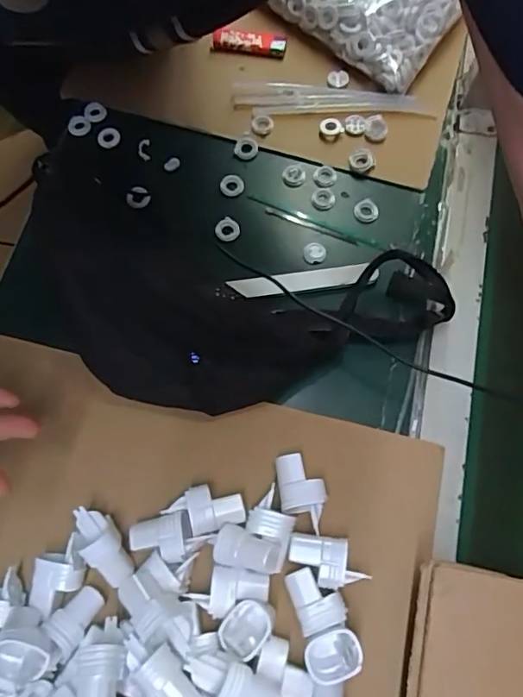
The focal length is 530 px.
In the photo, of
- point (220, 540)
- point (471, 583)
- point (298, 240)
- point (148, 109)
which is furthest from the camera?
point (148, 109)

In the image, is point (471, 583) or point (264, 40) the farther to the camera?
point (264, 40)

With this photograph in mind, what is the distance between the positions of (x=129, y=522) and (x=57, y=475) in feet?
0.24

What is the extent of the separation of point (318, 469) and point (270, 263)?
203mm

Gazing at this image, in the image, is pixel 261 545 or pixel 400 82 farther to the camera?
pixel 400 82

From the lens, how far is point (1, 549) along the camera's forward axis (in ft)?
1.35

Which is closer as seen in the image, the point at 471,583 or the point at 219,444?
the point at 471,583

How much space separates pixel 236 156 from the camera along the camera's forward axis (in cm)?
54.7

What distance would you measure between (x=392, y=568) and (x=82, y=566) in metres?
0.24

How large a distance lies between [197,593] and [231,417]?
0.14 meters

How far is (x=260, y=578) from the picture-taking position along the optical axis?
39.2 centimetres

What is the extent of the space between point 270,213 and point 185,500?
0.944ft

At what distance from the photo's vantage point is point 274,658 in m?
0.37

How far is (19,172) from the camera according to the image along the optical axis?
93.8 centimetres

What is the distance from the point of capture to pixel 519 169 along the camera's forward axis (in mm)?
332

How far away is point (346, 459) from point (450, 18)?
49.1cm

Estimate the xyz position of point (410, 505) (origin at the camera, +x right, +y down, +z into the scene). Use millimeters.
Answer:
(122, 129, 429)

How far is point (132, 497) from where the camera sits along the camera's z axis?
0.42m

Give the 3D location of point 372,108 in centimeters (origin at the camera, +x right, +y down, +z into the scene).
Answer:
(11.7, -25.4, 55.5)

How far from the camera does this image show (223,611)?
37.6 cm

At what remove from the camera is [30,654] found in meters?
0.35

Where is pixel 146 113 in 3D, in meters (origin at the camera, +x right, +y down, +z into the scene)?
(-0.124, -0.254, 0.566)

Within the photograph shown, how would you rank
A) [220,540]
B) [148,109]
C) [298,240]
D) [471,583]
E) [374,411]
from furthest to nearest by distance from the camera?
[148,109] → [298,240] → [374,411] → [220,540] → [471,583]
